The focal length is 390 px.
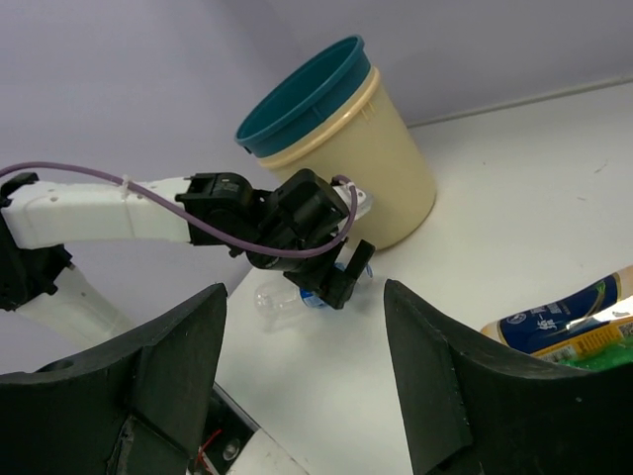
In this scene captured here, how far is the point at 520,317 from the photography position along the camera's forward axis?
0.364m

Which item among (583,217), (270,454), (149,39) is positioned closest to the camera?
(583,217)

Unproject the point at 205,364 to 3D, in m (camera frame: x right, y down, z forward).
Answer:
(-0.035, 0.039, 0.121)

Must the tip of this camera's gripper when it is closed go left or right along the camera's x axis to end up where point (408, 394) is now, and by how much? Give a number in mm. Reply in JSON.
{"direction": "right", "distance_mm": 31}

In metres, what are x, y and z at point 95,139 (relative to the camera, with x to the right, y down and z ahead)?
(-0.430, -0.195, 0.747)

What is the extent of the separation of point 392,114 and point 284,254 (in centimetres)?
27.9

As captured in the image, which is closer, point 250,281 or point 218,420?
point 218,420

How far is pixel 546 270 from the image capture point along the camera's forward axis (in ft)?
1.466

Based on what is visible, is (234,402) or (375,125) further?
(234,402)

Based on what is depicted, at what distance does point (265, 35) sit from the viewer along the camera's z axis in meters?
0.928

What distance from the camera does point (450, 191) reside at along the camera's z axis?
0.659 m

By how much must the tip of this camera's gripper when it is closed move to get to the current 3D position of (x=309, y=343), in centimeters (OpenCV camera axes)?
(-1.0, 14.6, 47.6)

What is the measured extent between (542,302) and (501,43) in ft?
1.642

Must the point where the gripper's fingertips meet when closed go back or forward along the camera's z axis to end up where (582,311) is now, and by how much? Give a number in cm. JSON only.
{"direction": "forward", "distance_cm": 18.5}

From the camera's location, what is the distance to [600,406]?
0.040 meters

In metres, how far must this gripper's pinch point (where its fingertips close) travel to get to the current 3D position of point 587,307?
0.302

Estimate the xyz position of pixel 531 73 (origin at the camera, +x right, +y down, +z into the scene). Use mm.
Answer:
(384, -300, 697)

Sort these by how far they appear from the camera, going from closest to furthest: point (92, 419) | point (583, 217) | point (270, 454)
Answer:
point (92, 419)
point (583, 217)
point (270, 454)

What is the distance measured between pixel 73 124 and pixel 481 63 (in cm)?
78.0

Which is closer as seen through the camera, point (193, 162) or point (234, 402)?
point (234, 402)

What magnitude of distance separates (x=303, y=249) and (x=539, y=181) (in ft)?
1.178

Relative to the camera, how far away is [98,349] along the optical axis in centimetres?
8.7

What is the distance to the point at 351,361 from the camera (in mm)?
543

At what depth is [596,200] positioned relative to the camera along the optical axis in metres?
0.467

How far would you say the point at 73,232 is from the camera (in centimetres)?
40.6

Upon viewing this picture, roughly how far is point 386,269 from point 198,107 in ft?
1.808

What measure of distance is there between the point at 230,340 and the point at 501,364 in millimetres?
758
